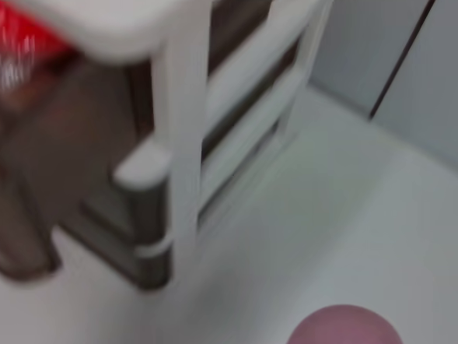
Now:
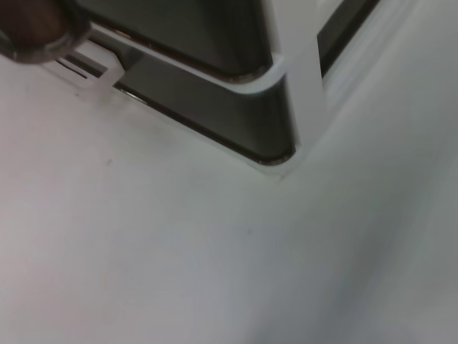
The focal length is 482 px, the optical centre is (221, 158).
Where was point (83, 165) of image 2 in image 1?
out of view
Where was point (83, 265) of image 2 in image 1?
out of view
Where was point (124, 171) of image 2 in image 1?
[17, 288]
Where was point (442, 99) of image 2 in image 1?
[272, 255]
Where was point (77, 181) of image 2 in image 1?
out of view
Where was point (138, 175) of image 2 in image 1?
[29, 293]
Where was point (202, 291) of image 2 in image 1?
out of view
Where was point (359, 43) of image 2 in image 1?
[221, 205]
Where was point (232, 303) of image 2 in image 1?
out of view
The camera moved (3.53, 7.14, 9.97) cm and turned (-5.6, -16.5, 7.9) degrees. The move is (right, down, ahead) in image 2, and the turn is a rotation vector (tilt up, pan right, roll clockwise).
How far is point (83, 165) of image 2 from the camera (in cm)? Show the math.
In image 1: out of view, so can't triangulate
Depth by eye ≈ 35.1 cm
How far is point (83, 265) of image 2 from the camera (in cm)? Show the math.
In image 1: out of view, so can't triangulate
Depth by eye ≈ 32.5 cm
